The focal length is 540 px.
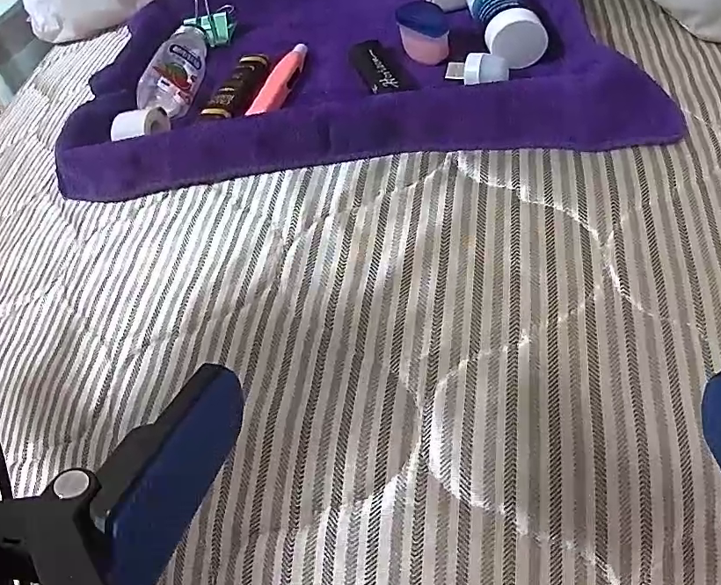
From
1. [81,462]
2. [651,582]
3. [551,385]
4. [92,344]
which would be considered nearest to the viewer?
[651,582]

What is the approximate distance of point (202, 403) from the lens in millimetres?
104

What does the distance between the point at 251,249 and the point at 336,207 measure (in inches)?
1.91

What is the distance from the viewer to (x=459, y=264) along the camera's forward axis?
239 millimetres

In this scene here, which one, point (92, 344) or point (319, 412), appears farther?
point (92, 344)

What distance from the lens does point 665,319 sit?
0.649 ft

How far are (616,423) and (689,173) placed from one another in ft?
0.455

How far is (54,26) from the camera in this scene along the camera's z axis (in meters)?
0.470

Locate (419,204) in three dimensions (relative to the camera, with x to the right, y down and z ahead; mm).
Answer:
(29, -43, 262)

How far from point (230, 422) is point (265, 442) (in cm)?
10.8

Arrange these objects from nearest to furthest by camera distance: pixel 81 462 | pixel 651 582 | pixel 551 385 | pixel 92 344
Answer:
pixel 651 582, pixel 551 385, pixel 81 462, pixel 92 344

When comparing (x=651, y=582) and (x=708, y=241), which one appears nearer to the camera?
(x=651, y=582)

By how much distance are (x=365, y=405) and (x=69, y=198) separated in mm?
266

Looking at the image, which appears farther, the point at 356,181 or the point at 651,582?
the point at 356,181

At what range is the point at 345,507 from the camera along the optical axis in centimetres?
19.5

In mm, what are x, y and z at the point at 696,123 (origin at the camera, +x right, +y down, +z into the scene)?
(185, -91, 247)

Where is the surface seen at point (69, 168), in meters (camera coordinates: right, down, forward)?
(-0.194, -0.072, 0.312)

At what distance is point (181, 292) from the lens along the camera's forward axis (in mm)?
270

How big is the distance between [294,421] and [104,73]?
0.297 m

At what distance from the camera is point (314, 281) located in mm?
253

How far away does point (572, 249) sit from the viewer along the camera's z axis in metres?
0.227

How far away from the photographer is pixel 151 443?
8.9cm

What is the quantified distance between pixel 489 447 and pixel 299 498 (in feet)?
0.248
